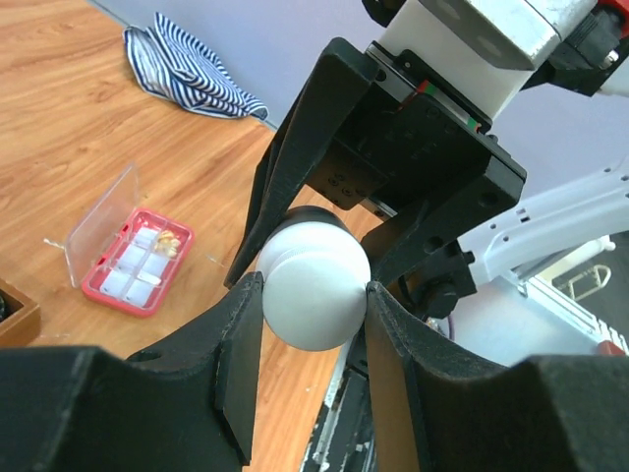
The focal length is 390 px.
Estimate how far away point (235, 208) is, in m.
0.49
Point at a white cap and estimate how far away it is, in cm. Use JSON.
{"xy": [313, 265], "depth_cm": 13.5}
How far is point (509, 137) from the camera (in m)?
0.62
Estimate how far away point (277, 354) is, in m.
0.39
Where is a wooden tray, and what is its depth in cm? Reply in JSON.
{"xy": [21, 328], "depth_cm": 27.0}
